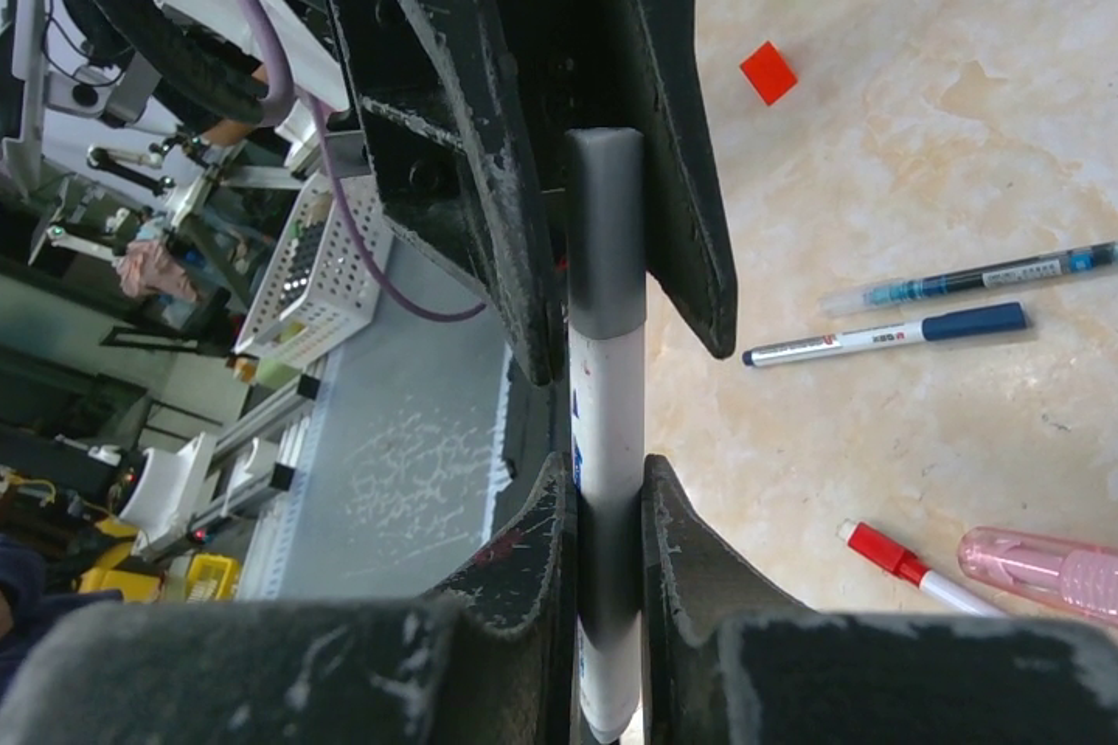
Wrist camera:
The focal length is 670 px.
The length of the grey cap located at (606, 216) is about 3cm.
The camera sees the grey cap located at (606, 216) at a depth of 10cm.
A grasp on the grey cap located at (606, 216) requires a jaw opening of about 1cm.
